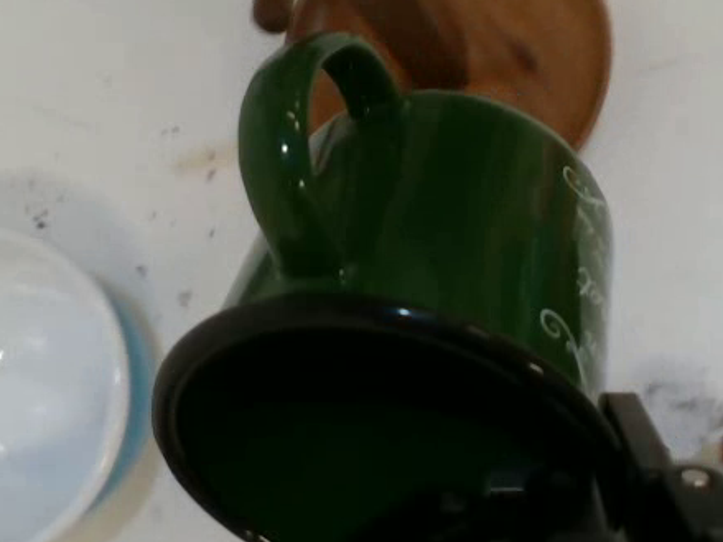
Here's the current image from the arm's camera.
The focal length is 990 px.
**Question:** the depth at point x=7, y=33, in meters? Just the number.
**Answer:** 0.543

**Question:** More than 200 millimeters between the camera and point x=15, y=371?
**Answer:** Yep.

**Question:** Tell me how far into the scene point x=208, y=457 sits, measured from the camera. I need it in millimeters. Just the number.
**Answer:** 188

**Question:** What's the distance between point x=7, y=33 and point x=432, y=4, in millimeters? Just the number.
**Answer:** 270

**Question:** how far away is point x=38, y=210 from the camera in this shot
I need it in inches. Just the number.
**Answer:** 20.5

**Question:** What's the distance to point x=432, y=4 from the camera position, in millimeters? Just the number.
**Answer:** 379

